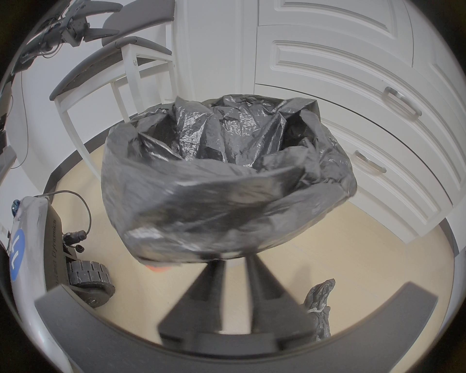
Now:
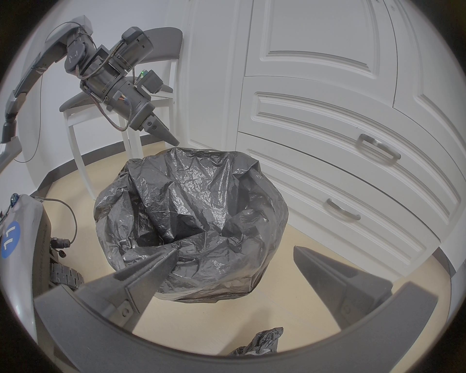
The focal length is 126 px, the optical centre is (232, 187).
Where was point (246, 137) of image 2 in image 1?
[265, 89]
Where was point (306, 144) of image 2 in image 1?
[333, 93]
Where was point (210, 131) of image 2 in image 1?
[221, 88]
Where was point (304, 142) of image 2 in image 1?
[331, 91]
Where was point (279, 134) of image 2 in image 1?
[304, 83]
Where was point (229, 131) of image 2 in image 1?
[245, 84]
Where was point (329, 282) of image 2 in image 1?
on the gripper
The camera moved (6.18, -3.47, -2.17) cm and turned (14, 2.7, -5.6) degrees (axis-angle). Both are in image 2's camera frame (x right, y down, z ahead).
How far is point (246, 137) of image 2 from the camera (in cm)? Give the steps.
Match in image 1: (265, 89)
Lens distortion: too large to triangulate
Estimated depth ~ 40.7 cm
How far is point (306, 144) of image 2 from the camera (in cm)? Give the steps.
Match in image 1: (333, 93)
Lens distortion: too large to triangulate
Estimated depth ~ 28.8 cm
